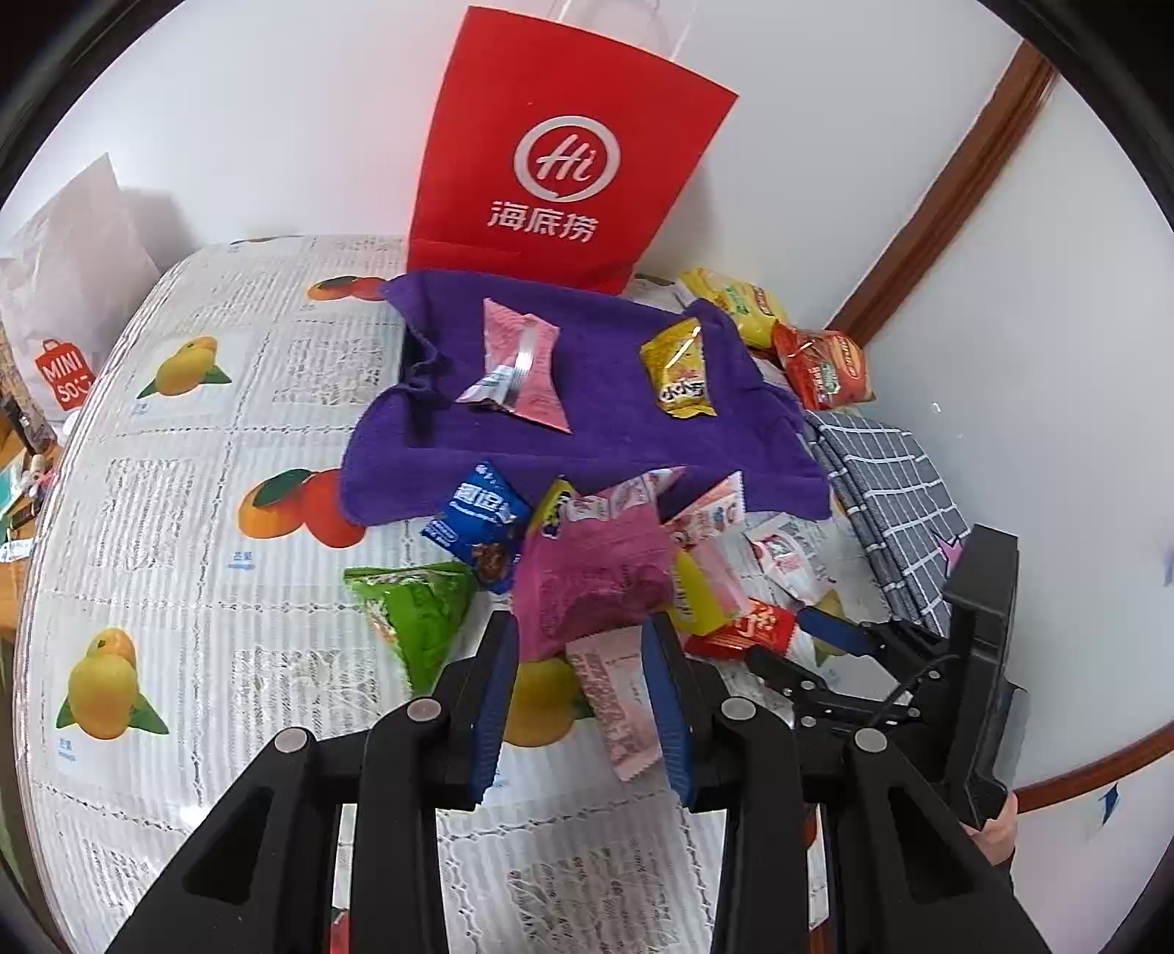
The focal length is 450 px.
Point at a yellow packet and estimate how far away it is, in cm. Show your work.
Location: (679, 368)
Edge pixels: (648, 376), (706, 366)
Apparent size = √((706 − 648)² + (376 − 366)²) = 59 px
True size ≈ 4.9 cm
Distance = focal length × true size / apparent size = 450 × 4.9 / 59 = 37.4 cm
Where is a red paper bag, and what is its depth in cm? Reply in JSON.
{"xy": [565, 153], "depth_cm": 27.2}
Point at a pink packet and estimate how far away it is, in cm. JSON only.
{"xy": [522, 362], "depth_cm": 27.4}
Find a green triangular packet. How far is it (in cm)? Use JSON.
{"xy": [414, 610], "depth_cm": 17.5}
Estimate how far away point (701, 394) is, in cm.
36.2
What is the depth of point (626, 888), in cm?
16.6
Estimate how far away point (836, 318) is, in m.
0.650
